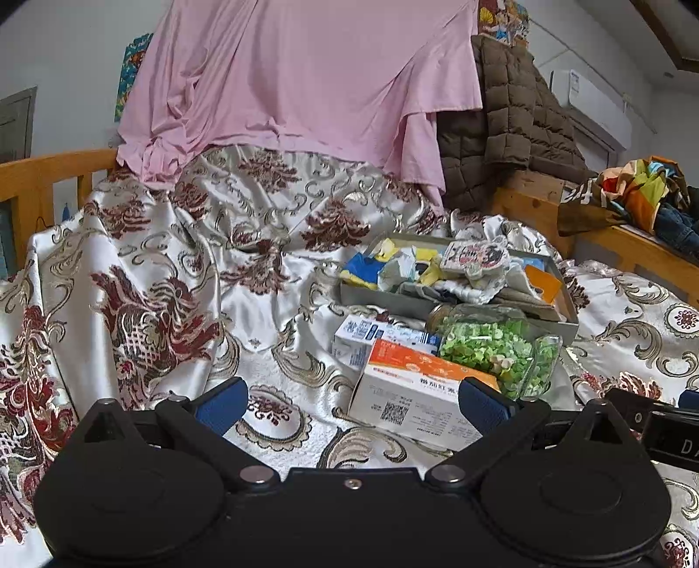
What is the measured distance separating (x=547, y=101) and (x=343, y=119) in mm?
768

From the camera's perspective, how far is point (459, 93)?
2.747 feet

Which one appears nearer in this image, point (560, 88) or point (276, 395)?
point (276, 395)

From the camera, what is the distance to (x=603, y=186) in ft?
1.836

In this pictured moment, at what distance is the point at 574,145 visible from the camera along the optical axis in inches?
35.03

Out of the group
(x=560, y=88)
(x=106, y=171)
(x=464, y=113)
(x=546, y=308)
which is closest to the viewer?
(x=546, y=308)

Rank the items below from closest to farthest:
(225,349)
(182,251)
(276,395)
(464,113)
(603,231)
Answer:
(276,395)
(225,349)
(182,251)
(603,231)
(464,113)

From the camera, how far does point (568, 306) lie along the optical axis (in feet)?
1.389

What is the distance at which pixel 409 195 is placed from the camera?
34.07 inches

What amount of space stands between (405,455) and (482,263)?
29.4 centimetres

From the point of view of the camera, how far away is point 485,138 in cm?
88.0

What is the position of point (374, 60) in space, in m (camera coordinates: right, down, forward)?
(0.079, -0.935, 1.010)

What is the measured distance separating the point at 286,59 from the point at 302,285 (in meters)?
0.959

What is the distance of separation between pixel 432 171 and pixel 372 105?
0.431m

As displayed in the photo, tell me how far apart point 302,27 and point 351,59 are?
23.5cm

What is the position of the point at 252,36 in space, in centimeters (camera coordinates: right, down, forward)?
(-36.9, -97.2, 85.7)

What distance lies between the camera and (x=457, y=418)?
0.777 feet

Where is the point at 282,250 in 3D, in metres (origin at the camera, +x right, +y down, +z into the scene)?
(-0.140, -0.103, 0.633)

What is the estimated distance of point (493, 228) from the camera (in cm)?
76.5

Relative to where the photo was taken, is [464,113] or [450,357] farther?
[464,113]

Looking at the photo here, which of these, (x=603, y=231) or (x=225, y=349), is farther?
(x=603, y=231)

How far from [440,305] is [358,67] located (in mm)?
1084

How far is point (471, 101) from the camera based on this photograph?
830mm
